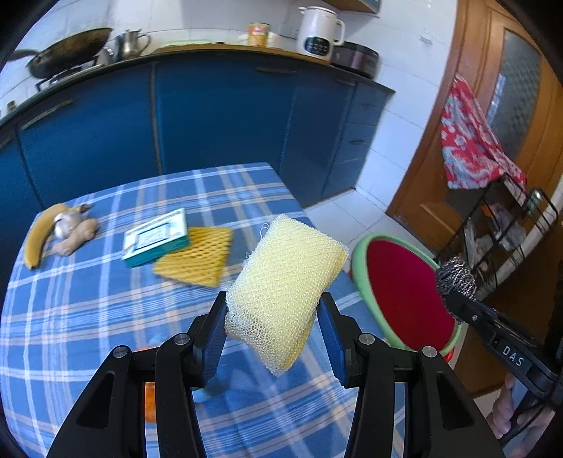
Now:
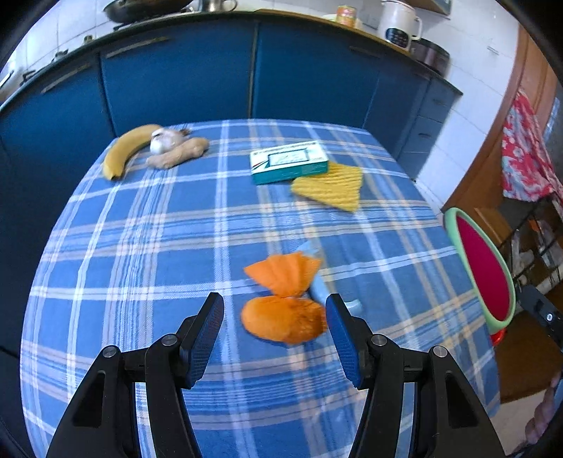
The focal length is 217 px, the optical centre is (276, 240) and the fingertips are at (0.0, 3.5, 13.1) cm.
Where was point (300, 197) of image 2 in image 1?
[164, 278]
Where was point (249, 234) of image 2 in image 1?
[122, 324]
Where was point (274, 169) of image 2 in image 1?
[140, 253]
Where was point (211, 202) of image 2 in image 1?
[97, 291]
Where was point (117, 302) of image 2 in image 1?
[49, 382]
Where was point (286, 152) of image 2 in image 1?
[152, 229]
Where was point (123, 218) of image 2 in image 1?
[43, 309]
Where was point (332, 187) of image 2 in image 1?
[194, 262]
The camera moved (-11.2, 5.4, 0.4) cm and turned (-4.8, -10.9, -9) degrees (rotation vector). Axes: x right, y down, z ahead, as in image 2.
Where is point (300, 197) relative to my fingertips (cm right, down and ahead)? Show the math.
In image 1: (164, 278)
Lens distortion: too large to triangulate
Estimated depth ≈ 24.4 cm
Right of the camera = (x - centre x) · depth / focal length = (300 - 276) · 24.4 / 217 = 2.7 cm
Down from the camera = (y - centre y) · depth / focal length = (197 - 240) · 24.4 / 217 = -4.8 cm
Offset = (right, down, depth) - fingertips = (2.7, -4.8, 24.4) - (0.0, 3.5, 13.1) = (2.7, -8.3, 11.3) cm
Between the fingers? no
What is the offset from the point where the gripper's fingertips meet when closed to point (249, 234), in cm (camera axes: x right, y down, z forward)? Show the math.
In image 1: (122, 324)
Lens distortion: too large to triangulate
Estimated depth ≈ 20.5 cm
Right of the camera = (x - centre x) · depth / focal length = (249 - 276) · 20.5 / 217 = -2.6 cm
Down from the camera = (y - centre y) · depth / focal length = (234 - 240) · 20.5 / 217 = -0.6 cm
Offset = (right, down, depth) - fingertips = (-2.6, -0.6, 20.5) - (0.0, 3.5, 13.1) = (-2.6, -4.1, 7.4) cm
Between the fingers? no
